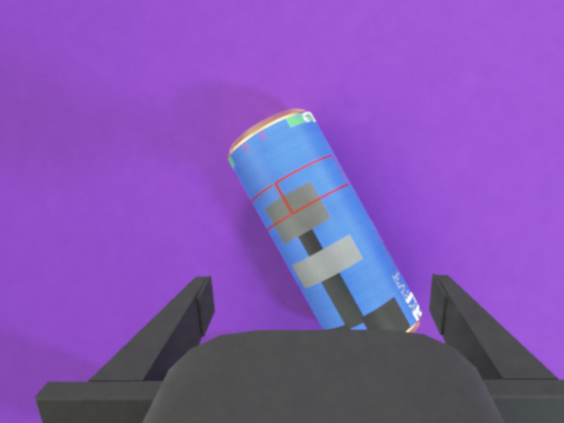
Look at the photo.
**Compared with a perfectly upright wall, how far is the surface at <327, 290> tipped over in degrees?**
77 degrees

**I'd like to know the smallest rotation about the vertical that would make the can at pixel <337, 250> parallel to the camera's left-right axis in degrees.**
59 degrees

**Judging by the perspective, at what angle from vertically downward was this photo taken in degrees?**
19 degrees

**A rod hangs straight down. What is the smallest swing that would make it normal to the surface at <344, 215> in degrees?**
48 degrees

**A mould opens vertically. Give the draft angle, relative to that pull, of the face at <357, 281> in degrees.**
69 degrees

